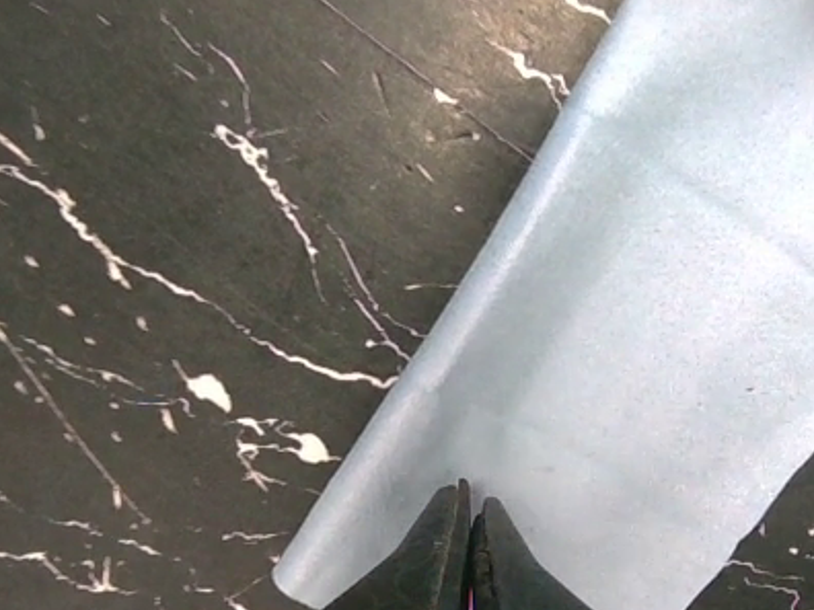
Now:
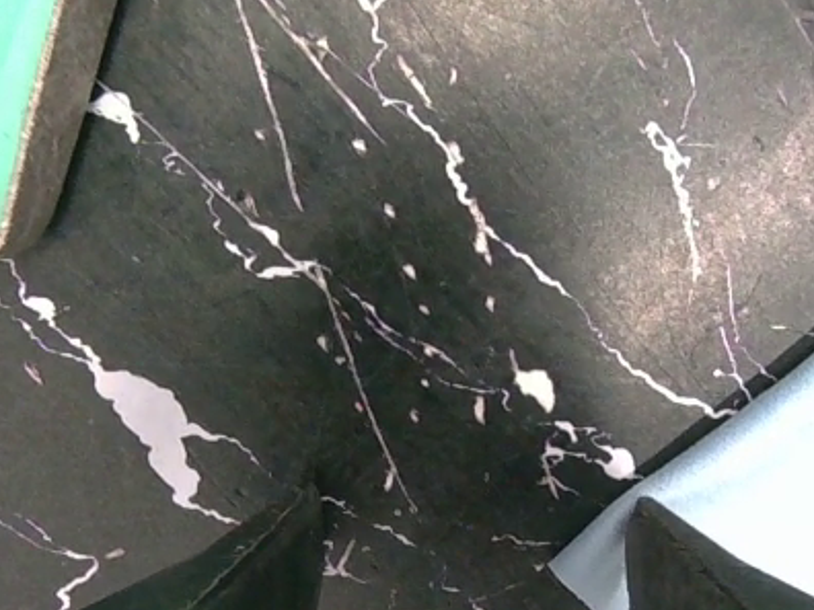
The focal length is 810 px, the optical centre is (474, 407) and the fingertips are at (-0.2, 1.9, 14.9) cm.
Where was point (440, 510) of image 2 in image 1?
[170, 518]
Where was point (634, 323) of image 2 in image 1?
[273, 314]
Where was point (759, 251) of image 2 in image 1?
[365, 218]
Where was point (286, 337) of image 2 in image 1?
out of view
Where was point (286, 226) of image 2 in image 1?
out of view
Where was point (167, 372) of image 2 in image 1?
out of view
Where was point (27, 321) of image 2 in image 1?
out of view
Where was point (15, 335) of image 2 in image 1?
out of view
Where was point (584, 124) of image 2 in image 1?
[161, 143]
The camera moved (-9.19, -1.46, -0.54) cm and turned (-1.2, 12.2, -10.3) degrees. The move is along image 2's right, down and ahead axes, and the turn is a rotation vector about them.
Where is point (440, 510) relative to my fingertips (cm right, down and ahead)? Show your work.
In image 1: (170, 518)
Lens distortion: small
Corrected for the turn = (170, 518) rotated by (1.2, -12.2, 10.3) degrees = (-62, 433)
Disparity in x = -62 − 440 = -502 px
Pixels from centre = -62 − 474 = -536 px
Depth = (focal length × move right − pixels from centre × move ahead) ÷ disparity = (810 × (-9.19) − (-536) × (-0.54)) ÷ (-502) = (-7443.9 − 289.44) ÷ (-502) = -7733.34 ÷ (-502) = 15.4 cm
Right of the camera = (x − centre x) × depth ÷ focal length = (440 − 474) × 15.4 ÷ 810 = -0.6 cm
Down from the camera = (y − centre y) × depth ÷ focal length = (510 − 407) × 15.4 ÷ 810 = 2.0 cm
Offset = (right, down, depth) − fingertips = (-0.6, 2.0, 15.4) − (-0.2, 1.9, 14.9) = (-0.4, 0.1, 0.5) cm
If I closed now, would that point be between the fingertips? yes
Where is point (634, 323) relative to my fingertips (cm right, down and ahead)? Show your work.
In image 1: (273, 314)
Lens distortion: small
Corrected for the turn = (273, 314) rotated by (1.2, -12.2, 10.3) degrees = (101, 235)
Disparity in x = 101 − 634 = -533 px
Pixels from centre = 101 − 474 = -373 px
Depth = (focal length × move right − pixels from centre × move ahead) ÷ disparity = (810 × (-9.19) − (-373) × (-0.54)) ÷ (-533) = (-7443.9 − 201.42) ÷ (-533) = -7645.32 ÷ (-533) = 14.3 cm
Right of the camera = (x − centre x) × depth ÷ focal length = (634 − 474) × 14.3 ÷ 810 = 2.8 cm
Down from the camera = (y − centre y) × depth ÷ focal length = (323 − 407) × 14.3 ÷ 810 = -1.5 cm
Offset = (right, down, depth) − fingertips = (2.8, -1.5, 14.3) − (-0.2, 1.9, 14.9) = (3.0, -3.4, -0.6) cm
If I closed now, would that point be between the fingertips? no
